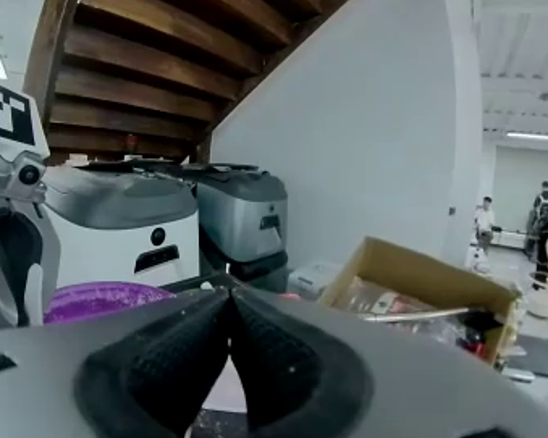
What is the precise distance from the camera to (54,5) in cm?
67.9

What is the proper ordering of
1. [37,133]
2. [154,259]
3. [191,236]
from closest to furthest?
[37,133]
[154,259]
[191,236]

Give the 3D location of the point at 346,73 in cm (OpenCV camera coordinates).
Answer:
(43.4, -78.9, 120.4)

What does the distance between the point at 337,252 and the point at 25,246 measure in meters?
1.432

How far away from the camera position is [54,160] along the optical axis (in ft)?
4.281

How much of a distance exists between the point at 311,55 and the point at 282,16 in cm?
29.9

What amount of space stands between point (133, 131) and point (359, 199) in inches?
62.14

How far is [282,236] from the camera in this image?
54.76 inches

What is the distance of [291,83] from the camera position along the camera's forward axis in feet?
4.548

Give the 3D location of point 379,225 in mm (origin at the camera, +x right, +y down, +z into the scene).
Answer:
(559, 45, 1298)

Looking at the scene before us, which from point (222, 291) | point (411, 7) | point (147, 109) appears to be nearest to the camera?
point (222, 291)

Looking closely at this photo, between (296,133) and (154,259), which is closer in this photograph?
(154,259)

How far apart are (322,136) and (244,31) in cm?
77.6

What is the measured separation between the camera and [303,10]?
1117 millimetres

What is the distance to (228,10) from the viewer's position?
0.931m

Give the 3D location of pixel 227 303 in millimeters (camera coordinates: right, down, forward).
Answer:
(-20, 39, 109)

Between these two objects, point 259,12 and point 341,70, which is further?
point 341,70

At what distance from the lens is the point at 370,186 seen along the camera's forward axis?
128.0 cm

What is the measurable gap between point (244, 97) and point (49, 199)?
146.2 centimetres

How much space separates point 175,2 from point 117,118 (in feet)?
2.972

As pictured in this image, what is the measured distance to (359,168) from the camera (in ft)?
4.237

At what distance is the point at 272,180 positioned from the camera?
4.135ft

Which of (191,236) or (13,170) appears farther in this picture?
(191,236)
